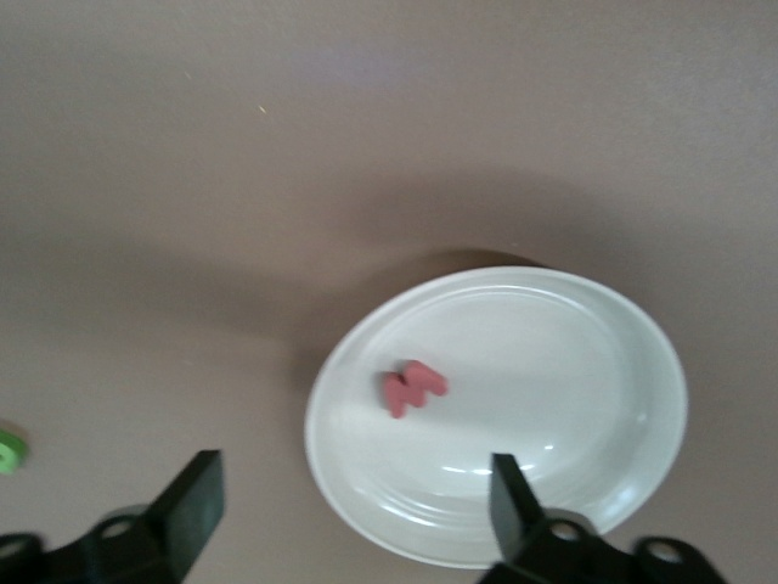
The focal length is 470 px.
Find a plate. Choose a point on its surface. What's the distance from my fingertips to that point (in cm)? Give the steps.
Where the fingertips would meet: pixel (361, 465), depth ~ 16.4 cm
Plate: pixel (563, 374), depth ~ 25.4 cm
Forward = object depth - fingertip depth = 25.4 - 16.4 = 9.0 cm
Right of the fingertips ~ 10.4 cm
Down from the fingertips ~ -1.6 cm
Straight-line distance = sqrt(forward**2 + right**2 + down**2) = sqrt(9.0**2 + 10.4**2 + (-1.6)**2) = 13.8 cm
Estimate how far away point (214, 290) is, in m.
0.242
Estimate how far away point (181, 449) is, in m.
0.284
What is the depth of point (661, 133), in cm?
20.9
